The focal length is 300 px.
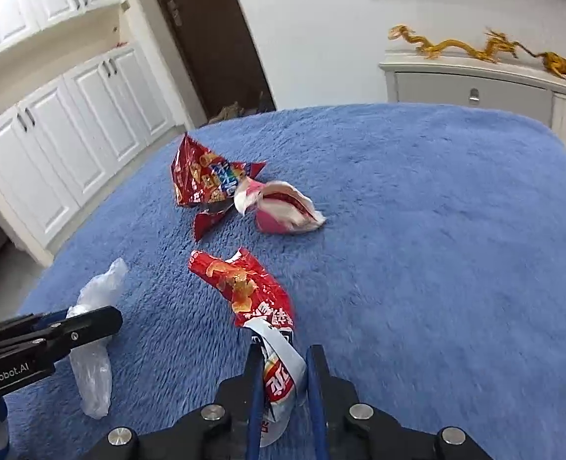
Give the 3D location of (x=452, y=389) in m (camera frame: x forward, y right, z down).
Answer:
(0.106, 0.076, 0.068)

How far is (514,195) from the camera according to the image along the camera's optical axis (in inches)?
7.20

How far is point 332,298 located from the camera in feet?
0.540

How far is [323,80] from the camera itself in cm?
132.2

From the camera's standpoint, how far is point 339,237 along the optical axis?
0.657 ft

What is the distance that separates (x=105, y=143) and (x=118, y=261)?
202.5 cm

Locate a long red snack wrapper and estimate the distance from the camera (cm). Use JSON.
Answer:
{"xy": [251, 289], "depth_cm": 13.4}

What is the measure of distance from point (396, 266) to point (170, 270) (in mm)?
167

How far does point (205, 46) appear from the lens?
6.447 feet

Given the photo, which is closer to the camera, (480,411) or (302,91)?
(480,411)

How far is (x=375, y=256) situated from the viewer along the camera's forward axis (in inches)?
7.03

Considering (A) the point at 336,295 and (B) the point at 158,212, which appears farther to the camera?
(B) the point at 158,212

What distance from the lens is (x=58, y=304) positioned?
25.0 centimetres

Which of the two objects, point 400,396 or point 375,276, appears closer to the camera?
point 400,396

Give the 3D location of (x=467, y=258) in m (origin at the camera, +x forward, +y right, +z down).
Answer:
(0.156, 0.110, 0.013)

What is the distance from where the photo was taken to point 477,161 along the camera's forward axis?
0.736 feet

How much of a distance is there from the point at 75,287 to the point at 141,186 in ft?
0.596

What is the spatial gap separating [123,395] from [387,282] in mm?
175
